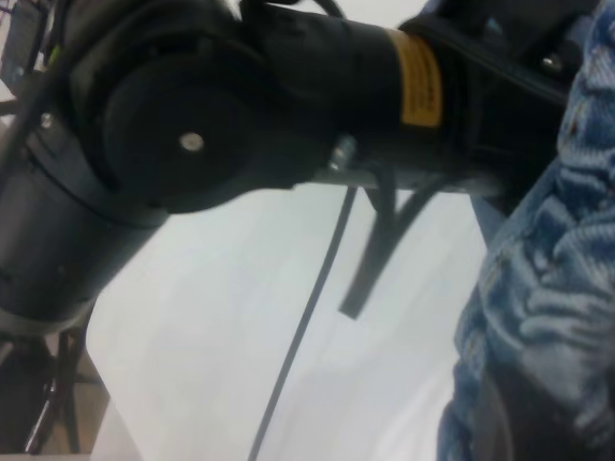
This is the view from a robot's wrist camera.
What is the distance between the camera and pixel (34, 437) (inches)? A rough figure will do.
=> Maybe 95 inches.
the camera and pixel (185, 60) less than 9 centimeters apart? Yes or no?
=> No
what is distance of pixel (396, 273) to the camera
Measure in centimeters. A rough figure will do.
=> It's 45 centimeters away.
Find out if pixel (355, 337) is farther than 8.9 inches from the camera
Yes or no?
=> Yes
